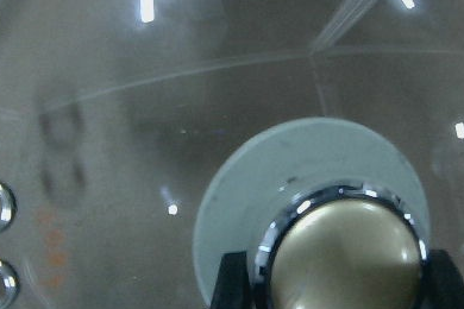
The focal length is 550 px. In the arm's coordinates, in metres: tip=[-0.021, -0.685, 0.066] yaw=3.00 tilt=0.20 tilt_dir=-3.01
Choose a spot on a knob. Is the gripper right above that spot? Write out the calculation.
Knob: at (342, 270)
Where the gripper would land: (332, 284)
Gap right in the image ~ -0.004 m
Gap up in the image ~ 0.015 m
Image right, in the arm's axes = (cos(yaw), sin(yaw)) = (cos(3.00), sin(3.00)) = (-0.990, 0.141)
Image up, in the arm's axes = (-sin(yaw), cos(yaw)) = (-0.141, -0.990)
Move = gap right * image right + gap up * image up = -0.004 * (-0.990, 0.141) + 0.015 * (-0.141, -0.990) = (0.002, -0.015) m
New position = tip + move = (-0.021, -0.685) + (0.002, -0.015) = (-0.019, -0.700) m
Distance to move = sqrt(0.002**2 + (-0.015)**2) = 0.015 m
Lined up (within 0.02 m)? 0.015 < 0.02, so yes
